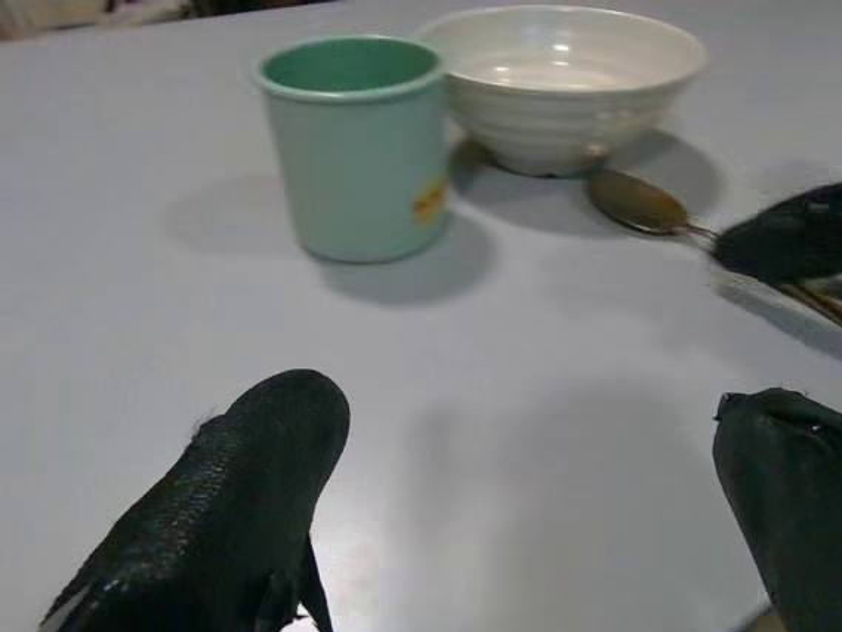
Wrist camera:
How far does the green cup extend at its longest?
approx. 115 mm
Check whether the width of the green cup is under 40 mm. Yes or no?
no
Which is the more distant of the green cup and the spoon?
the spoon
